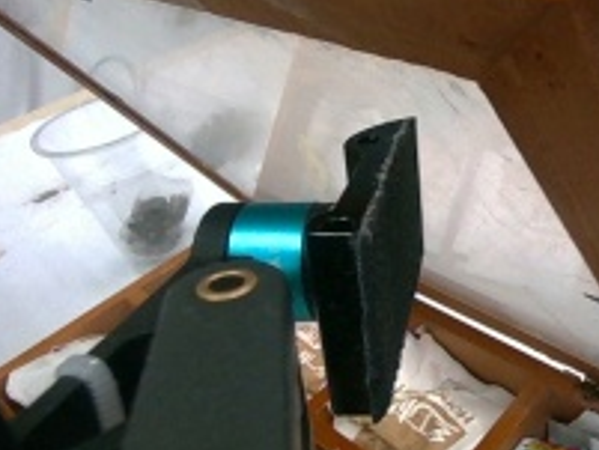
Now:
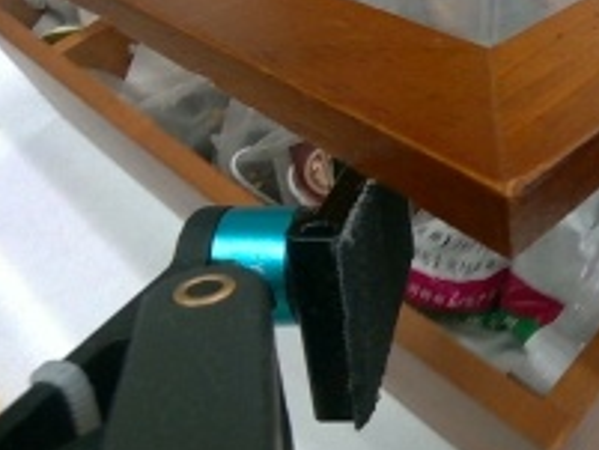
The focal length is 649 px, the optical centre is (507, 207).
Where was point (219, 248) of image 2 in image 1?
on the gripper
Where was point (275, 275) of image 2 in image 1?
on the gripper
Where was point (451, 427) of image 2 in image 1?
out of view
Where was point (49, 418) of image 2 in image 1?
on the gripper
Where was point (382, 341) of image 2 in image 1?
on the gripper
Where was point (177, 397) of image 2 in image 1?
on the gripper
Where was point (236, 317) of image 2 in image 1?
on the gripper
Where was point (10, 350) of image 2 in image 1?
out of view
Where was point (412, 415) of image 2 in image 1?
out of view
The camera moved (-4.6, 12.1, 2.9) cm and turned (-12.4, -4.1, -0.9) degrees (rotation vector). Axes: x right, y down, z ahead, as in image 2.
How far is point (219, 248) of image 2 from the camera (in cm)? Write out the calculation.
Same point in image 1: it moves with the camera, so can't triangulate
Estimated depth ≈ 8.2 cm
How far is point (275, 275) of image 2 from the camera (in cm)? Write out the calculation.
Same point in image 1: it moves with the camera, so can't triangulate
Estimated depth ≈ 7.9 cm
